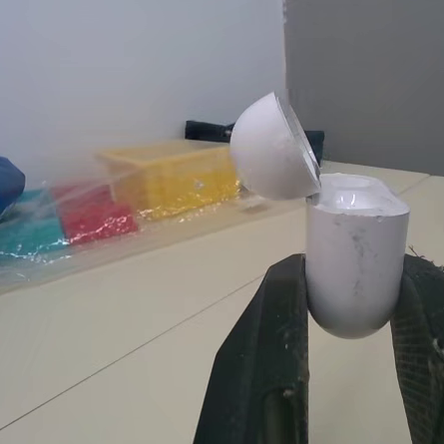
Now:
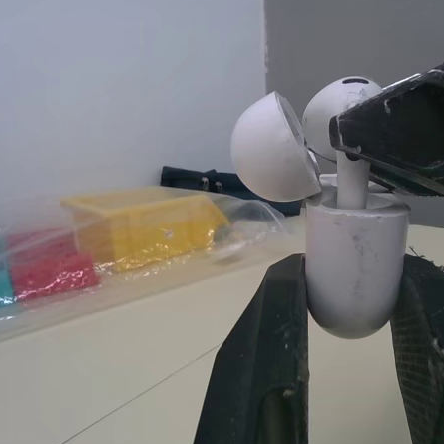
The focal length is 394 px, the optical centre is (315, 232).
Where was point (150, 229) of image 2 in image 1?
[182, 180]
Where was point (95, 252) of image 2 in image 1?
[135, 200]
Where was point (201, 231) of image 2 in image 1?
[228, 181]
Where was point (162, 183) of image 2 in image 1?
[187, 136]
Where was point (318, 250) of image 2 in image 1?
moved
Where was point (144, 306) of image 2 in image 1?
[183, 248]
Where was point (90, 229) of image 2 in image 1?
[128, 180]
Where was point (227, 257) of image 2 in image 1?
[255, 205]
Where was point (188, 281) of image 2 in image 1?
[220, 227]
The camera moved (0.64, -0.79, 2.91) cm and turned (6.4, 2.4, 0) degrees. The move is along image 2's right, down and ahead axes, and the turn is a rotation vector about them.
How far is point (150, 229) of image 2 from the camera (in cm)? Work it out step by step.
Same point in image 1: (182, 180)
Lens distortion: small
Corrected for the turn = (182, 180) rotated by (-6.4, -2.4, 0) degrees = (165, 224)
Parallax in x = 165 - 150 = 15 px
Pixels from centre = 165 - 315 = -150 px
Depth = (focal length × move right - pixels from centre × move ahead) / parallax = (394 × 0.64 - (-150) × 2.91) / 15 = (252.16 - (-436.5)) / 15 = 688.66 / 15 = 45.9 cm
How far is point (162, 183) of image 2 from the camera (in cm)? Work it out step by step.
Same point in image 1: (187, 136)
Lens distortion: small
Corrected for the turn = (187, 136) rotated by (-6.4, -2.4, 0) degrees = (171, 181)
Parallax in x = 171 - 162 = 9 px, too small to triangulate
Estimated depth ≈ 68.3 cm
